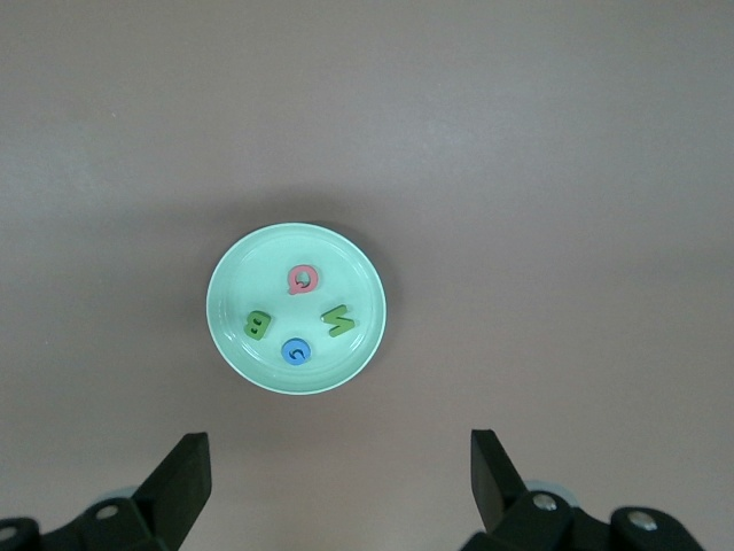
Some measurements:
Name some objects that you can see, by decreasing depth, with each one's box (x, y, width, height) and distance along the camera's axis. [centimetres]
- mint green plate: [206, 223, 180, 172]; 51.2 cm
- green letter: [244, 311, 28, 30]; 51.2 cm
- green letter: [321, 304, 35, 33]; 50.7 cm
- pink letter: [288, 265, 31, 30]; 50.4 cm

